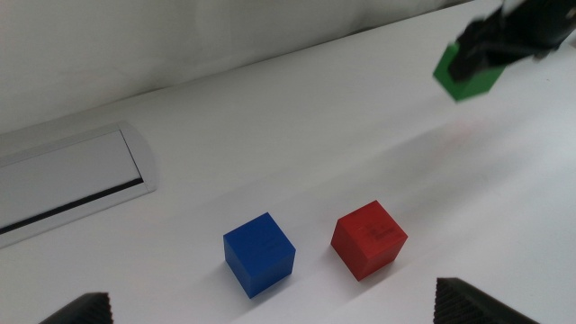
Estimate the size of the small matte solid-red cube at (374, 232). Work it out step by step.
Physical span ≈ 6.5 cm
Edges: (342, 257), (393, 219)
Apparent span = √((393 - 342)² + (257 - 219)²) = 64 px
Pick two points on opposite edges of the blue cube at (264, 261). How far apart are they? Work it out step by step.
Physical span ≈ 6.5 cm
Edges: (242, 225), (277, 281)
Apparent span = √((277 - 242)² + (281 - 225)²) = 66 px
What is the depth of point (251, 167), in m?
0.482
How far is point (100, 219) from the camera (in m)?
0.435
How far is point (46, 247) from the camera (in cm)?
41.0
